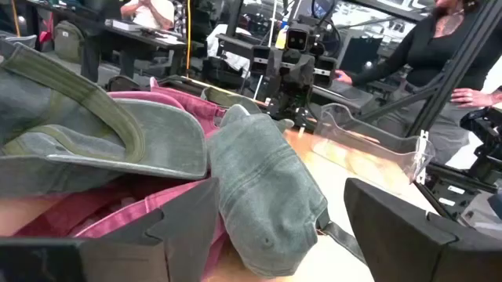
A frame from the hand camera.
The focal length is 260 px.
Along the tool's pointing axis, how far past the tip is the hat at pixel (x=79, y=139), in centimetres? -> For the fingertips to be even with the hat at pixel (x=79, y=139), the arm must advance 18.4 centimetres.
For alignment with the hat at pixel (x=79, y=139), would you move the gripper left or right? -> With respect to the fingers, the hat at pixel (x=79, y=139) is located on the left.
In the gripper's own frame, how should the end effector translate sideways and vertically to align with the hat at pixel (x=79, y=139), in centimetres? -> The alignment correction needed for the hat at pixel (x=79, y=139) in the gripper frame is 21.7 centimetres left and 4.2 centimetres down.
